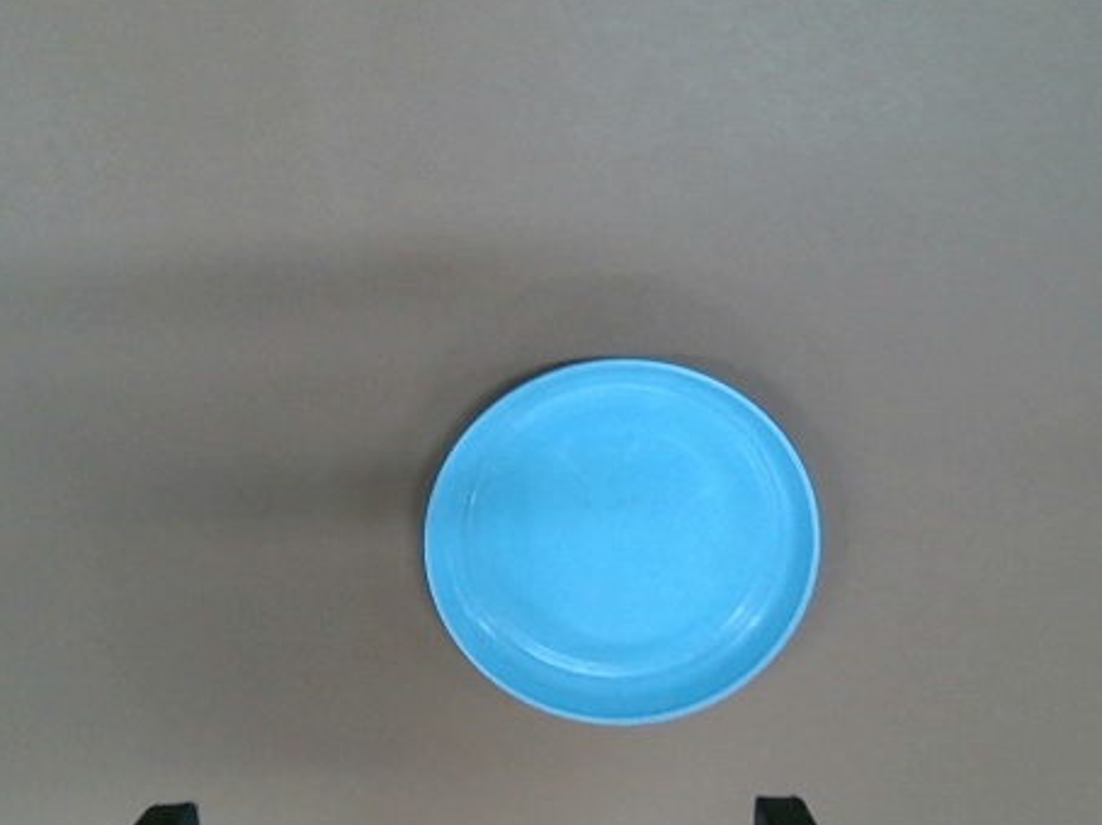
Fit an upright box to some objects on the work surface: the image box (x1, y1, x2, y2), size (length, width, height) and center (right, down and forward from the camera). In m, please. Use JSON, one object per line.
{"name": "blue plate", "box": [425, 359, 820, 723], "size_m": [0.191, 0.190, 0.019], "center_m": [0.035, 0.069, 0.480]}

